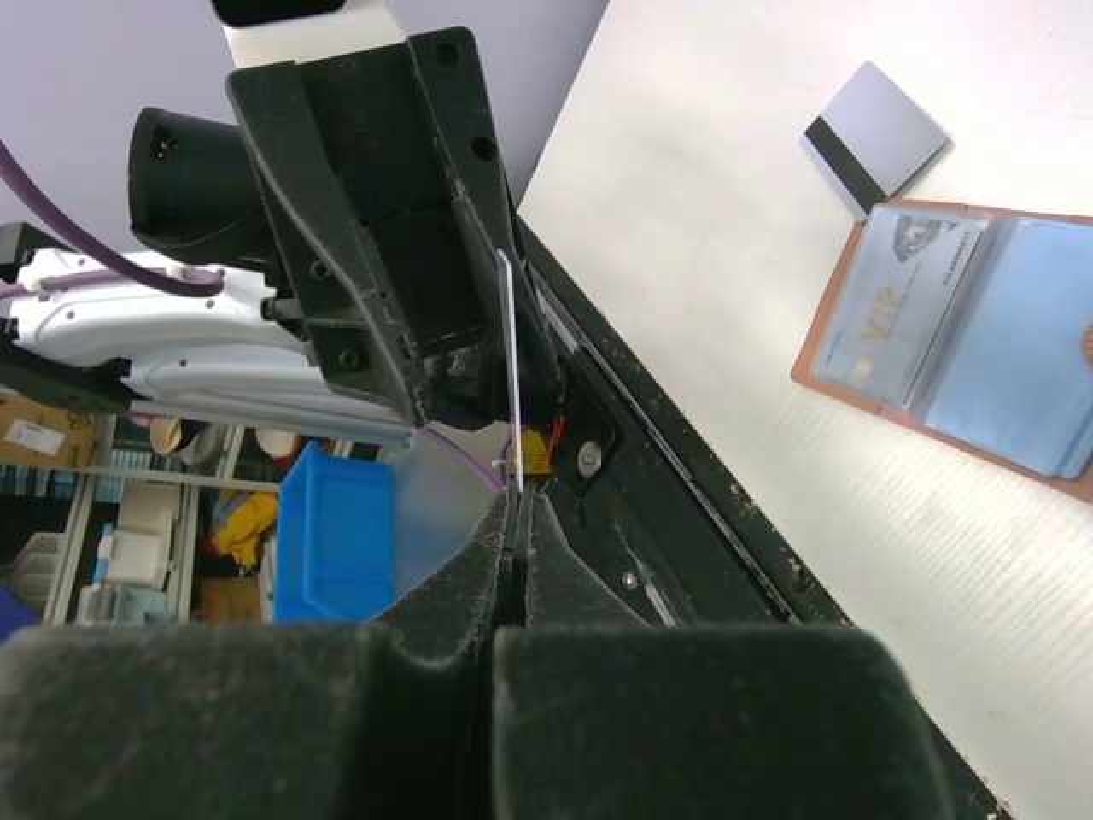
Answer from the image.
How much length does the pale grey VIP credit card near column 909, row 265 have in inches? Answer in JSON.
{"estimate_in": 3.6}
